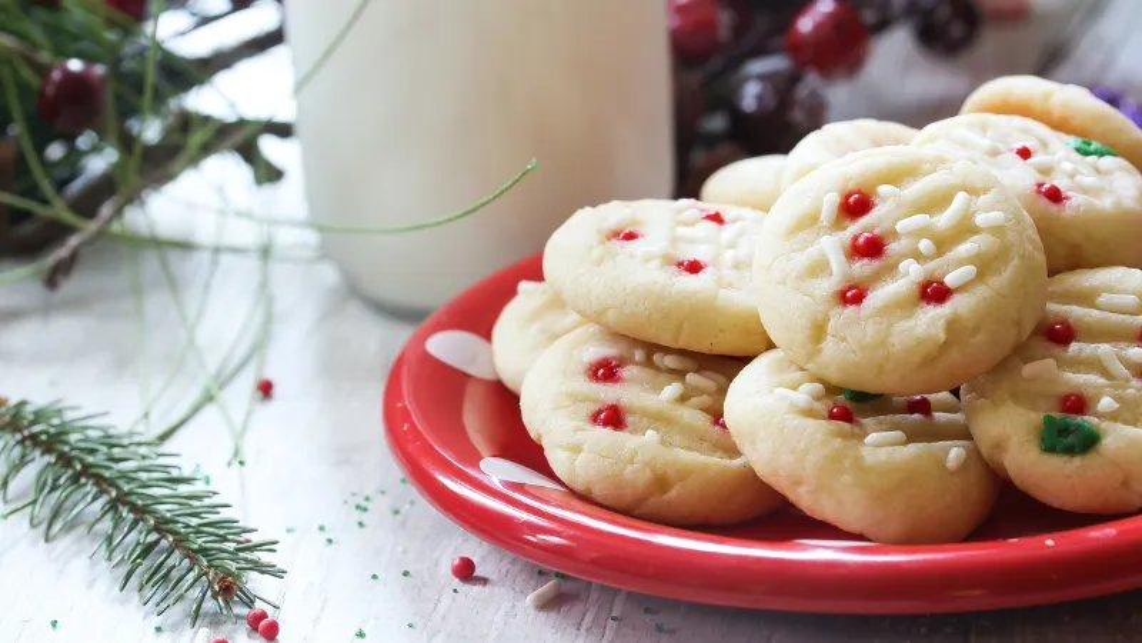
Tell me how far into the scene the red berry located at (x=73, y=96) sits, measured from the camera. about 40.1 cm
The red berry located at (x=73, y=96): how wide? about 1.4 cm
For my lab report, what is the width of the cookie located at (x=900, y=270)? about 4.5 cm
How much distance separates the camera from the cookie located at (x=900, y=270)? about 29.5 cm
